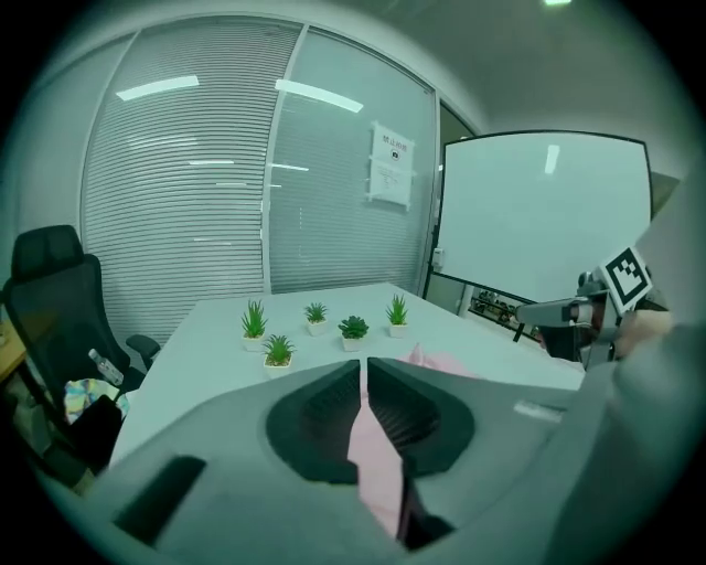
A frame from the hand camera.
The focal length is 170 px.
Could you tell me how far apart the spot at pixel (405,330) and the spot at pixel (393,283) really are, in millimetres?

They're about 720 millimetres apart.

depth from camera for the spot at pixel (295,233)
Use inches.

Around 30.2 inches.

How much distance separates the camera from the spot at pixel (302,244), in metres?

About 0.800 metres.

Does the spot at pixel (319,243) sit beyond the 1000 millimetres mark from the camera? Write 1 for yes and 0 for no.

0

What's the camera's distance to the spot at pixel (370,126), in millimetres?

Close to 762 millimetres.

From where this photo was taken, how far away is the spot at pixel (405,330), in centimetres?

That's 47.4 centimetres.

